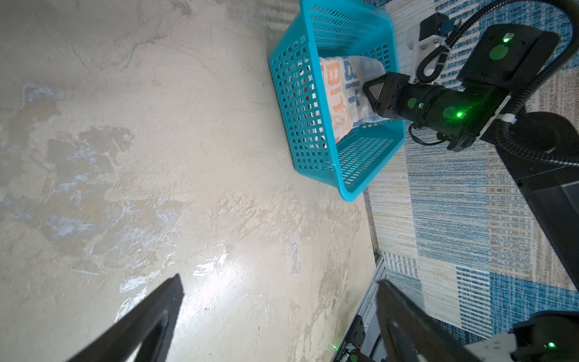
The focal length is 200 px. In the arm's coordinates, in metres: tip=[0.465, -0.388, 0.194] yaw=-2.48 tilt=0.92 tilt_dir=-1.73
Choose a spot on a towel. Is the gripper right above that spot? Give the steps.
Towel: pixel (341, 93)
Spot straight below the gripper: (165, 239)
Gap right in the picture ≈ 0.281 m
Gap up in the picture ≈ 0.230 m
Picture right, in the arm's axes = (cos(yaw), sin(yaw)) = (cos(-2.48), sin(-2.48)) = (-0.789, -0.614)
Picture up, in the arm's axes = (-sin(yaw), cos(yaw)) = (0.614, -0.789)
Move = gap right × picture right + gap up × picture up = 0.281 × (-0.789, -0.614) + 0.230 × (0.614, -0.789) = (-0.080, -0.354) m
Goal = tip + move = (0.465, -0.388) + (-0.080, -0.354) = (0.385, -0.742) m
Length of the move = √((-0.080)² + (-0.354)²) = 0.363 m
Lined up (within 0.02 m)? 0.363 ≥ 0.02, so no
